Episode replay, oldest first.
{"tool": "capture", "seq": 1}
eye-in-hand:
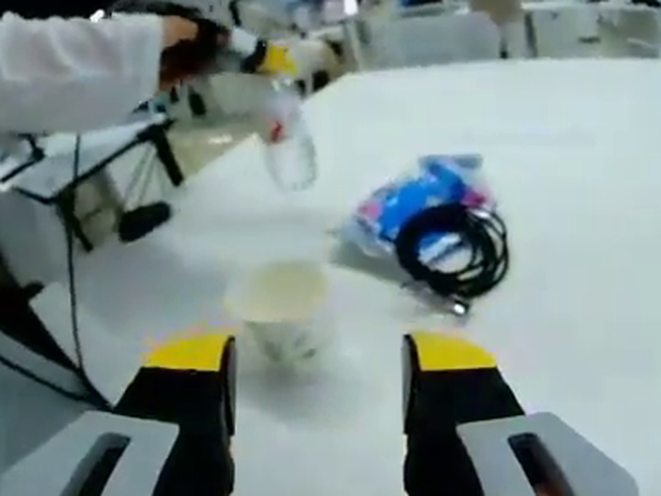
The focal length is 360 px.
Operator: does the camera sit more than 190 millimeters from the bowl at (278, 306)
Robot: Yes.
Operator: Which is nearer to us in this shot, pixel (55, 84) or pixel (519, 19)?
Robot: Pixel (55, 84).
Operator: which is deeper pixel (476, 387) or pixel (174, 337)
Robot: Pixel (174, 337).
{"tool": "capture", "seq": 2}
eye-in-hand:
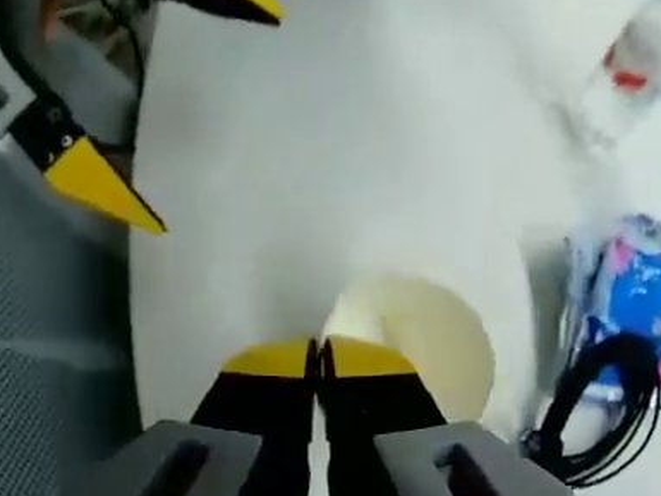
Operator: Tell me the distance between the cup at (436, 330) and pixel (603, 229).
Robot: 191 millimeters.
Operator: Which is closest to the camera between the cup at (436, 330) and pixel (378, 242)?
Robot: The cup at (436, 330).
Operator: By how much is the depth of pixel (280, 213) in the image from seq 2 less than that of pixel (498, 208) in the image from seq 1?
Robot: 167 millimeters.
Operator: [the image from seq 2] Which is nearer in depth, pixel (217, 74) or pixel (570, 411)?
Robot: Pixel (570, 411).
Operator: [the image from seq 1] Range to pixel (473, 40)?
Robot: 1003 millimeters.
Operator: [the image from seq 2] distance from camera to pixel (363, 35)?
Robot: 265 millimeters.
